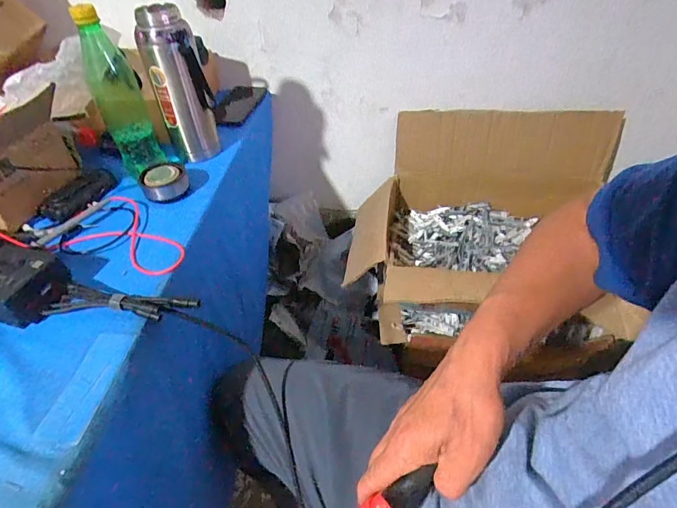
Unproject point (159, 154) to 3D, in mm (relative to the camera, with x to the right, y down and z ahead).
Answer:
(-274, -153, 611)

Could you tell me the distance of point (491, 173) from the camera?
0.938 m

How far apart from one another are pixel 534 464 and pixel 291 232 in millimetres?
794

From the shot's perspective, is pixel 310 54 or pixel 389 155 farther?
pixel 389 155

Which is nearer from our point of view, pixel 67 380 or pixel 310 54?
pixel 67 380

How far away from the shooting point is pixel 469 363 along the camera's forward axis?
293 millimetres

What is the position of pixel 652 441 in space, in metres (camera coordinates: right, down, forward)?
(0.164, 0.098, 0.208)

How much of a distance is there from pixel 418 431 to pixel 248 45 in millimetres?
841

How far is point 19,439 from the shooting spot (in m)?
0.346

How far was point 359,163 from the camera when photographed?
104.2 cm

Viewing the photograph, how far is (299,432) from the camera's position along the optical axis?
0.483 meters

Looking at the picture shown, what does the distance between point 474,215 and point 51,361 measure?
87.9 cm

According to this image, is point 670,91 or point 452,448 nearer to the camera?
point 452,448

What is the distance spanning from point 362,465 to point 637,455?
0.310 metres

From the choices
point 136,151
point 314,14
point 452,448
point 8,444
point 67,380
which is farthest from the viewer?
point 314,14

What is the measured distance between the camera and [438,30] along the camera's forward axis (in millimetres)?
819

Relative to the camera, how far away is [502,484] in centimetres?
27.2

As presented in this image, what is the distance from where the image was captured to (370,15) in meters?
0.797

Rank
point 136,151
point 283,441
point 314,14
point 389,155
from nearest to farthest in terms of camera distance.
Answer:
point 283,441, point 136,151, point 314,14, point 389,155

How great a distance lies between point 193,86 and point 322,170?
46.7 cm

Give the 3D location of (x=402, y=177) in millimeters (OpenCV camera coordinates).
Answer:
(157, -187, 974)

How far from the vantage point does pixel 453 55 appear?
88.8 centimetres

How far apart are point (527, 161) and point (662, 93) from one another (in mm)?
304
